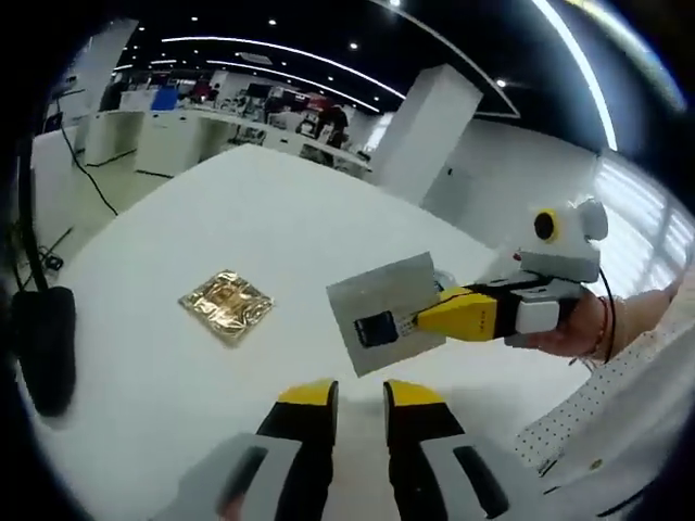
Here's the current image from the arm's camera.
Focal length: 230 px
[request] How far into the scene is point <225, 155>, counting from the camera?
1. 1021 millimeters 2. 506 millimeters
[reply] 2
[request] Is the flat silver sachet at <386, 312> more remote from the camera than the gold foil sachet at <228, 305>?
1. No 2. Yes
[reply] 1
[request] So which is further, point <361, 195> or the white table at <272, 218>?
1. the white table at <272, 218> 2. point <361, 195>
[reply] 2
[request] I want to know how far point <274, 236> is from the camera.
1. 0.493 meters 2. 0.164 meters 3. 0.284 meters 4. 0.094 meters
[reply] 3
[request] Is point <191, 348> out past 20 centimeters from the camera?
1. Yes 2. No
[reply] 2
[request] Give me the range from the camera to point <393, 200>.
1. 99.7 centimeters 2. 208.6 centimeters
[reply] 1
